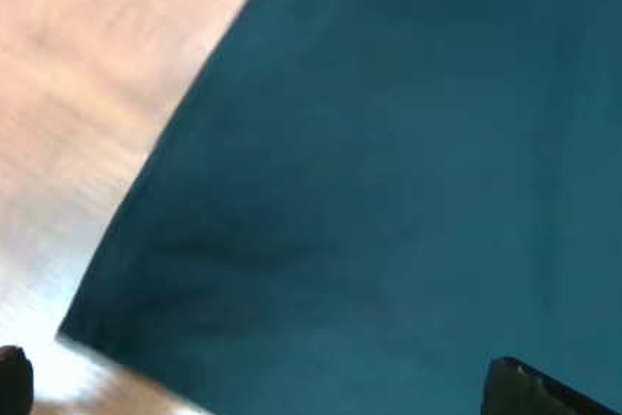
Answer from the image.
Question: Suppose you drive the end effector forward by 27 cm. Would you still come up short of the fabric at (426, 200)? True or false?
Answer: False

Question: In the photo, does the fabric at (426, 200) appear to the left of the hand? True or false?
Answer: False

